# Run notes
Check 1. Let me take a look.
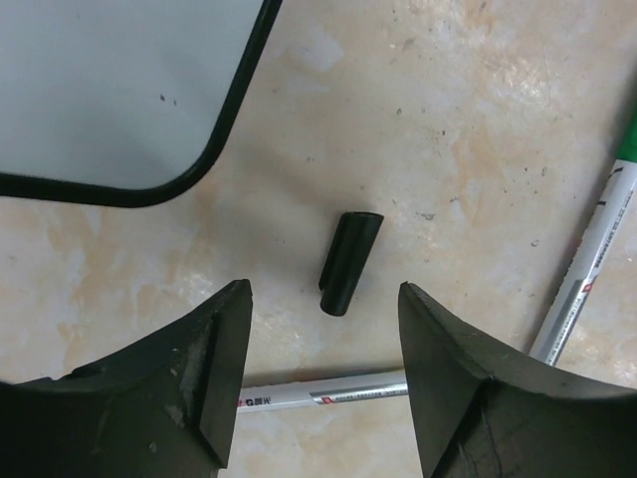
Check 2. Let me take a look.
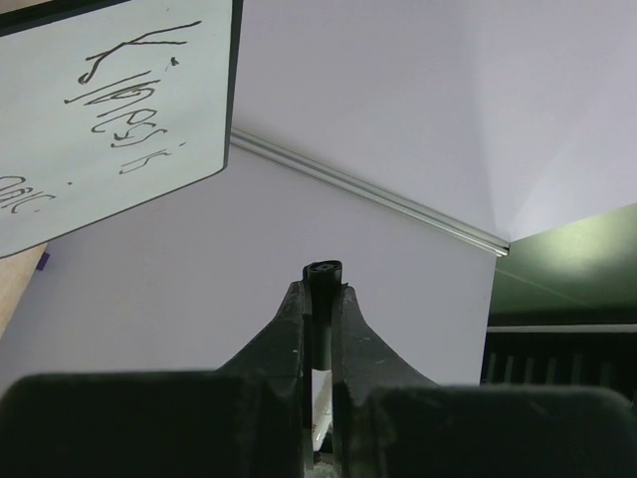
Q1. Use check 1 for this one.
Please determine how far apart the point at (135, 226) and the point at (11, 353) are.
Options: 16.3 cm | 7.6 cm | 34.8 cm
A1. 7.6 cm

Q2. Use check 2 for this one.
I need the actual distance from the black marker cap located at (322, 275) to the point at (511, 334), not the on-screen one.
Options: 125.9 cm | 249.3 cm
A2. 249.3 cm

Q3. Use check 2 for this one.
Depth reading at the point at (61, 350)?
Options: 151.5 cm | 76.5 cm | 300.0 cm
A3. 76.5 cm

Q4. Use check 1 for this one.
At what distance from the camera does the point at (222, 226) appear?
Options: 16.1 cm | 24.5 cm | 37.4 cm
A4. 16.1 cm

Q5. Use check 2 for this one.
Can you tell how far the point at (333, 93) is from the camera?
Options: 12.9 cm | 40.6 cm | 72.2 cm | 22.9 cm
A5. 72.2 cm

